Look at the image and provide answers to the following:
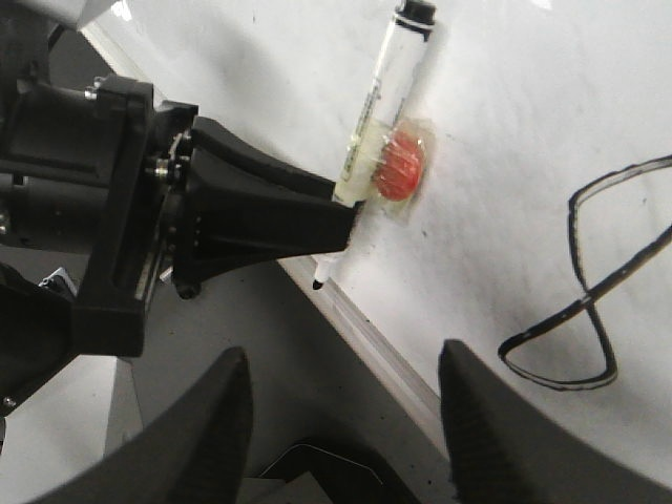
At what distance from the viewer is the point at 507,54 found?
0.604 feet

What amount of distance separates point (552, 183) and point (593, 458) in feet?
0.429

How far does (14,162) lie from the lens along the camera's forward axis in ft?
0.569

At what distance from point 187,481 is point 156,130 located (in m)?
0.155

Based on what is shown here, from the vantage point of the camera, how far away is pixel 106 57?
43.6 cm

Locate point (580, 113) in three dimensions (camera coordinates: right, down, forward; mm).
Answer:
(79, -42, 171)

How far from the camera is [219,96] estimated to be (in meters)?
0.330

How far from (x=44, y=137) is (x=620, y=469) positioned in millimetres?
187

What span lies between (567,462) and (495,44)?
15.8cm

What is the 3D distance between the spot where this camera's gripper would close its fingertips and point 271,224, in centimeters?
10.5

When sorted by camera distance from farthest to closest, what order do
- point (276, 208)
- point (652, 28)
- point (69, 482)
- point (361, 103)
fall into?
1. point (361, 103)
2. point (276, 208)
3. point (652, 28)
4. point (69, 482)

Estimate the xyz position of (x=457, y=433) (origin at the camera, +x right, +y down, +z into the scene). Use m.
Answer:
(0.022, 0.036, 0.098)

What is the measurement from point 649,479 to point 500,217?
5.74 inches

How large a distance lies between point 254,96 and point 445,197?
144 mm

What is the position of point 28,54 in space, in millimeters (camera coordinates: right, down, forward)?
(-108, -65, 179)

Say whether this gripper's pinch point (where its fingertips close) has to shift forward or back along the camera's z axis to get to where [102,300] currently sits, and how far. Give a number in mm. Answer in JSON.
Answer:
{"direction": "forward", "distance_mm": 38}

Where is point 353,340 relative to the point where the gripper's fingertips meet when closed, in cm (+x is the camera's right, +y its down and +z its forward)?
(0.6, 2.1, 15.7)

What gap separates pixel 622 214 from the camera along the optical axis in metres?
0.168

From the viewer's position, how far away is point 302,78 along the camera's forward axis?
26.6cm

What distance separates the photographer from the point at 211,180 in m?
0.192

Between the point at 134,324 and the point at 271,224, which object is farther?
the point at 271,224

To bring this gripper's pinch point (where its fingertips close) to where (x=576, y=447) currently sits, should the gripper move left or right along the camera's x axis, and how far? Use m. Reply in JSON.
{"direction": "right", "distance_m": 0.032}

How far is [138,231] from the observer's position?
6.98 inches

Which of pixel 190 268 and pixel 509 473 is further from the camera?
pixel 190 268

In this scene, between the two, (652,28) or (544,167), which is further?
(544,167)

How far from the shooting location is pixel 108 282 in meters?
0.157

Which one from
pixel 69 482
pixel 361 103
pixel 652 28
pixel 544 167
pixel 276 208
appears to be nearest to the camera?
pixel 69 482
